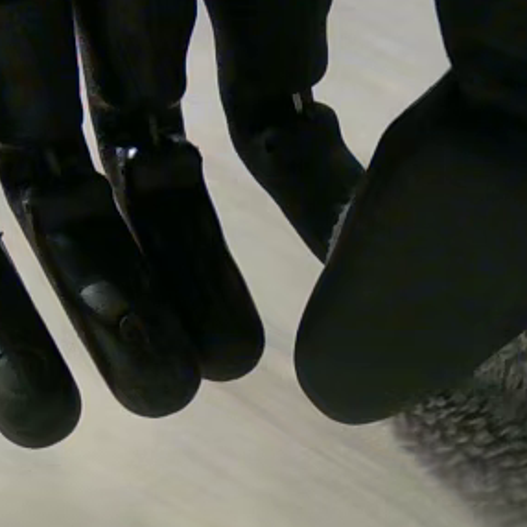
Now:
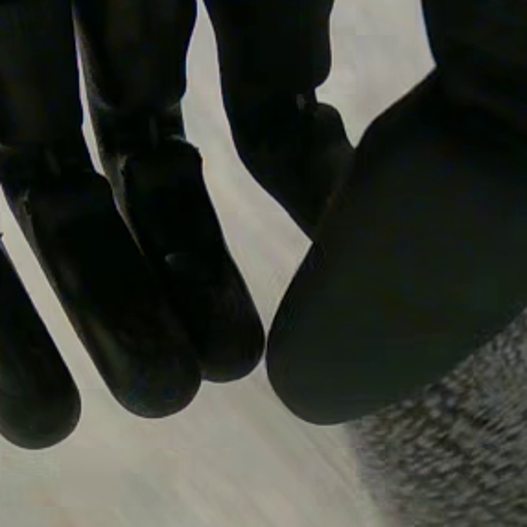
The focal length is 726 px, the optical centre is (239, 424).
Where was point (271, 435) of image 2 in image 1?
out of view
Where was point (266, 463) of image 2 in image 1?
out of view
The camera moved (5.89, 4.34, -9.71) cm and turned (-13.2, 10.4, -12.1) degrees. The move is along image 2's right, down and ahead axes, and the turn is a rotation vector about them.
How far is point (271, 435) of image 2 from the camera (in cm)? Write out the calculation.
Same point in image 1: out of view, so can't triangulate
Estimated depth ~ 72.7 cm
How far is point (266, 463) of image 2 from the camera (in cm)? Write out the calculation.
Same point in image 1: out of view, so can't triangulate
Estimated depth ~ 72.2 cm
